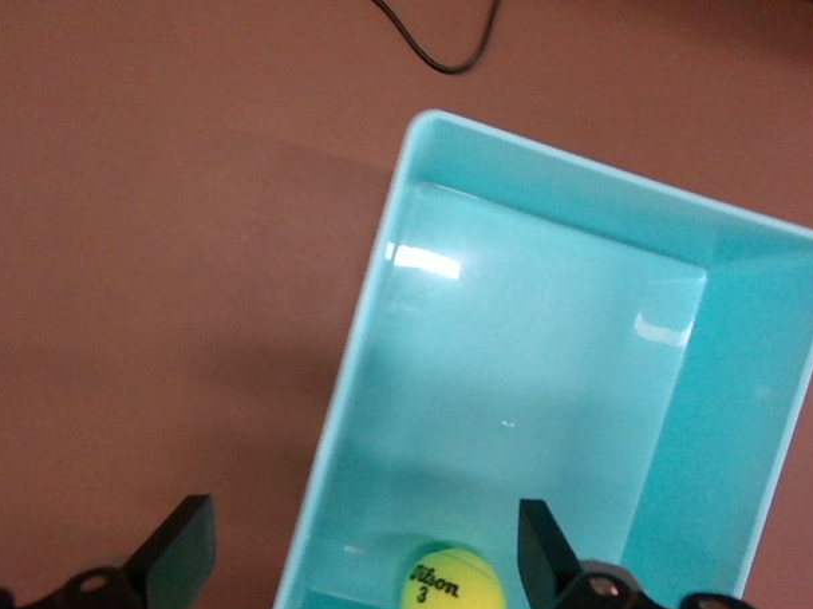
(1) Estimate how much forward motion is left before the fingertips come level with the blue bin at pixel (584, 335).
Solution: It's 8.2 inches.
(2) What's the sideways correction so the jaws line up with the blue bin?
Solution: 5.5 inches to the right, roughly.
(3) In image space from the wrist cam, does the gripper go up or down toward the tennis ball?
Solution: Go down.
